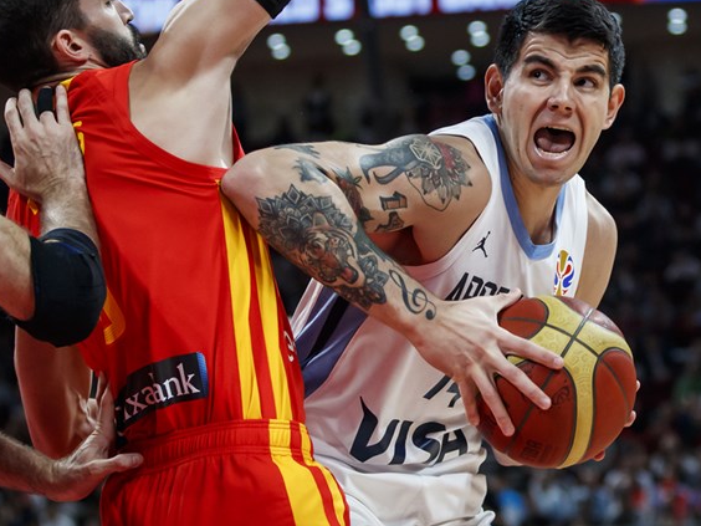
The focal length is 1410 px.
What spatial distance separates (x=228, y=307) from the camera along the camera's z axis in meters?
3.14

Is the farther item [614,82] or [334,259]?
[614,82]

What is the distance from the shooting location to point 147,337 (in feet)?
10.2

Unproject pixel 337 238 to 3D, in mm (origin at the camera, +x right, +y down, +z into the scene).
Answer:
(-30, -57, 3263)

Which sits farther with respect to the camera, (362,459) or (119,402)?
(362,459)

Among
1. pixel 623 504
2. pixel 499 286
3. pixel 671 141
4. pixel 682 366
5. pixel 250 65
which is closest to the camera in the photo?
pixel 499 286

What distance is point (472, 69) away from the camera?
2592cm

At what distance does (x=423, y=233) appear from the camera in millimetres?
3729

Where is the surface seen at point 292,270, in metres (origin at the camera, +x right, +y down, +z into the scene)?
(-0.83, 0.11, 20.24)

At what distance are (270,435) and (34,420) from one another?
0.91 m

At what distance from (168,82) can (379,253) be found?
0.63 meters

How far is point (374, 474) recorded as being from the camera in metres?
3.92

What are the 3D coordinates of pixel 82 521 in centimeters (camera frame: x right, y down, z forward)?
(-264, 255, 1399)

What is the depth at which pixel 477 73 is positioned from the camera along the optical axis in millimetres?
25732

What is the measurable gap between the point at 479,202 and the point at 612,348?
0.59m

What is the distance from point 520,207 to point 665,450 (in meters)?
10.6

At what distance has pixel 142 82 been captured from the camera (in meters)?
3.25

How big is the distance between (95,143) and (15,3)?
0.46 meters

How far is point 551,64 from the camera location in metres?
4.03

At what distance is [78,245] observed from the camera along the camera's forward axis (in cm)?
302

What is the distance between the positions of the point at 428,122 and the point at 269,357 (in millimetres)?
19985

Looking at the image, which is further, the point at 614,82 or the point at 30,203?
the point at 614,82

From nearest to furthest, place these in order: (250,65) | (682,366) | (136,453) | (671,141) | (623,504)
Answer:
(136,453), (623,504), (682,366), (671,141), (250,65)
